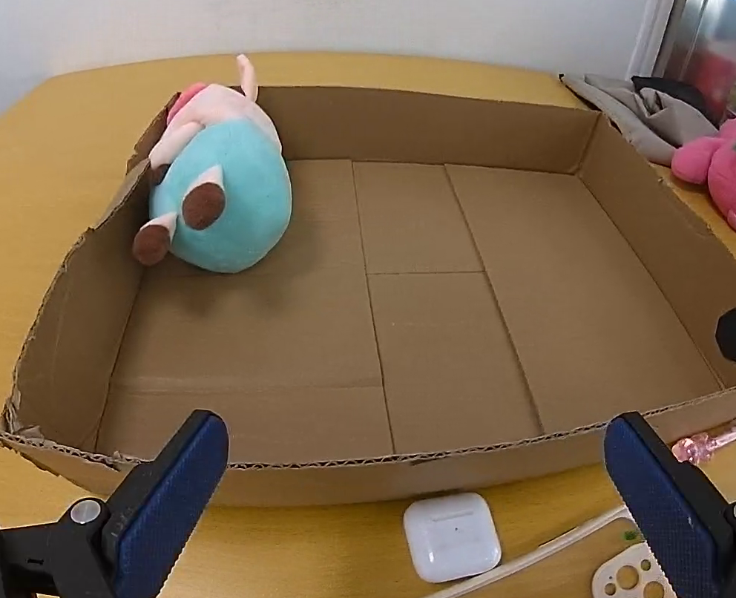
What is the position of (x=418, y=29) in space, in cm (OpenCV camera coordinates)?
(8.9, -53.5, 78.7)

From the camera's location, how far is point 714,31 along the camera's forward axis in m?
0.69

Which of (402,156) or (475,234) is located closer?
(475,234)

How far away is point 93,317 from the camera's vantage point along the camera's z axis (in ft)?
0.77

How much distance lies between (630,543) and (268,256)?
0.31m

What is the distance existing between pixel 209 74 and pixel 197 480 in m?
0.75

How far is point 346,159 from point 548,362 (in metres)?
0.28

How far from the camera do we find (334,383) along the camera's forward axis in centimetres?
26.4

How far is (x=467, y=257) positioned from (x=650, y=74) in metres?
0.95

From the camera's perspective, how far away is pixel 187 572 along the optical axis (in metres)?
0.18

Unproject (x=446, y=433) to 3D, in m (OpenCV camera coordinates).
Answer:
(0.043, 0.076, 0.245)

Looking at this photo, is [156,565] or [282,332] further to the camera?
[282,332]

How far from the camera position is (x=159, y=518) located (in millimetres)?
74

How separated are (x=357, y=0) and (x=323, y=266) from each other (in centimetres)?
67.3

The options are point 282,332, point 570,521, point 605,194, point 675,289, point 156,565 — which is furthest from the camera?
point 605,194

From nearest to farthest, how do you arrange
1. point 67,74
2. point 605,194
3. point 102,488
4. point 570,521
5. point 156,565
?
point 156,565
point 102,488
point 570,521
point 605,194
point 67,74

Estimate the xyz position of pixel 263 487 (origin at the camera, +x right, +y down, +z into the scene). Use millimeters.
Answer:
(-43, 75, 168)

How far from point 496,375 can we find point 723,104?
3.217 ft

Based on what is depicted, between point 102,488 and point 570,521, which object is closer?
point 102,488

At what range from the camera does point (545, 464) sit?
0.20 meters

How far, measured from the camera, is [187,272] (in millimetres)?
318

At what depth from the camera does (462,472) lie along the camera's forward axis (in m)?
0.18

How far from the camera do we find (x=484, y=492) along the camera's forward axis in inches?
8.82
